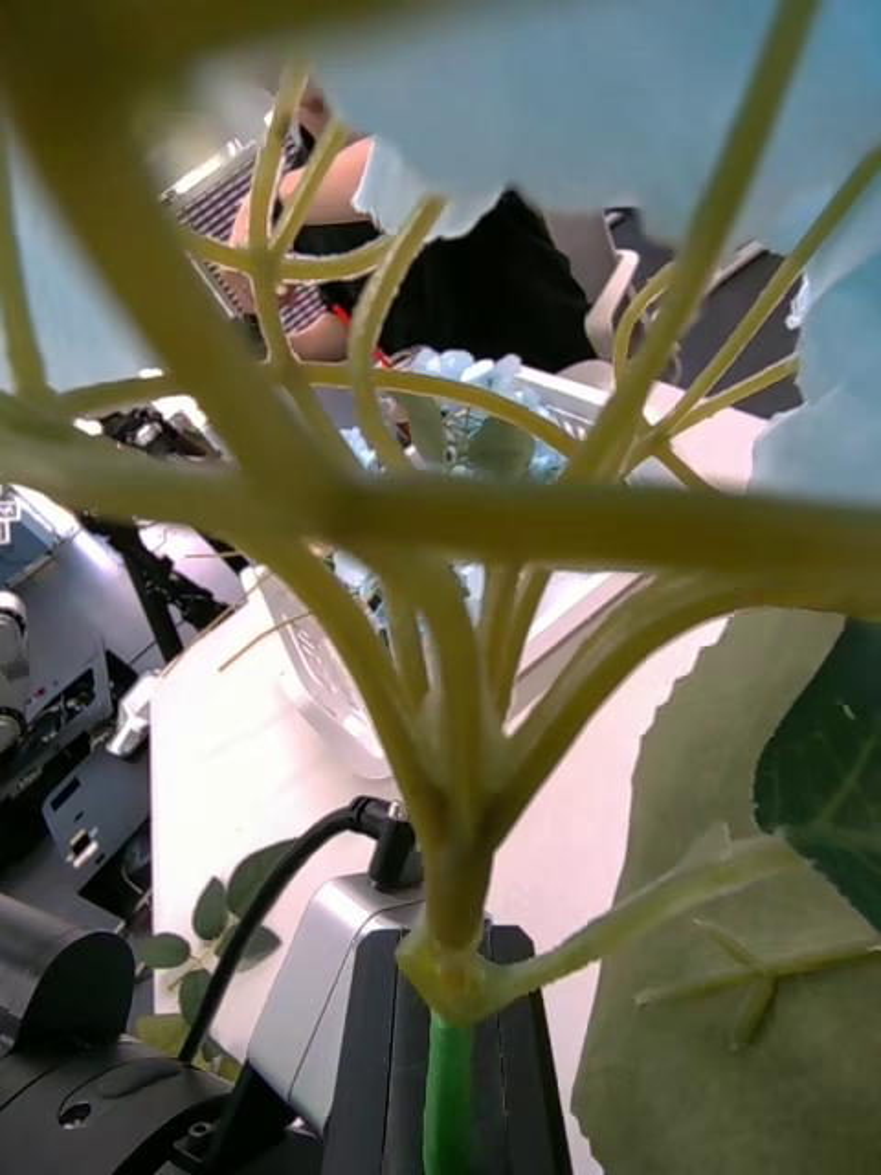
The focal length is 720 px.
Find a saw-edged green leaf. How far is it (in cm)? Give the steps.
Pixel: (210, 915)
Edges: (211, 880), (211, 940)
Apparent span = 940 - 880 = 60 px
Real span ~ 5.3 cm
Depth = focal length * real span / apparent span = 720 * 5.3 / 60 = 63.6 cm
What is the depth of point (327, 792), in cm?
64.2
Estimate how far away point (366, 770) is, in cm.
62.2
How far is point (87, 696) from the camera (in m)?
2.456
